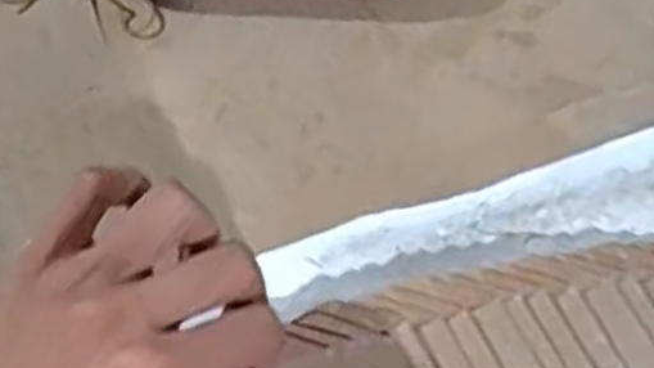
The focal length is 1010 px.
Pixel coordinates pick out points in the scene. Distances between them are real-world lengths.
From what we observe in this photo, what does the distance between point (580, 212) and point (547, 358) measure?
85mm

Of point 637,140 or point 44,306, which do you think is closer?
point 44,306

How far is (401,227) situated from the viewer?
17.40 inches

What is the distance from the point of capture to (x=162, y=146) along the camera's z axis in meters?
0.44

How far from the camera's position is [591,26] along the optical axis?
1.640 feet

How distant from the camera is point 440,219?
1.466 feet

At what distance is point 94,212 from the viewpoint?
1.108 feet

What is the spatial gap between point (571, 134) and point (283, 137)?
0.426ft

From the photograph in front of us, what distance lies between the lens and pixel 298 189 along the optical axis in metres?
0.45

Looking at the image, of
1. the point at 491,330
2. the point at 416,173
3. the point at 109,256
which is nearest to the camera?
the point at 109,256

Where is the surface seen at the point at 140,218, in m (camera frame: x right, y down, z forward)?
(-0.061, 0.011, 0.329)

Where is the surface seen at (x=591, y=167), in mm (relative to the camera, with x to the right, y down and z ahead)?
(116, -8, 466)

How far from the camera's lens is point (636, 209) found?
0.46 m

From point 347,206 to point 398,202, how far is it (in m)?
0.02

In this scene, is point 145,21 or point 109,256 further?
point 145,21

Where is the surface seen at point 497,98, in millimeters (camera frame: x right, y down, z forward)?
(78, -40, 478)

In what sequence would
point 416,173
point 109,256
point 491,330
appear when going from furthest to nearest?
point 416,173, point 491,330, point 109,256

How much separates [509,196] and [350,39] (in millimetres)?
104

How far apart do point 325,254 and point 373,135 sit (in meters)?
0.06

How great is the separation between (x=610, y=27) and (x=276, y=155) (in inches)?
6.92

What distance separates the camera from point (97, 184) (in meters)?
0.33

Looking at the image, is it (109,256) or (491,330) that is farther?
(491,330)

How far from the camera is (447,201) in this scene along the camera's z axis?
1.483 feet
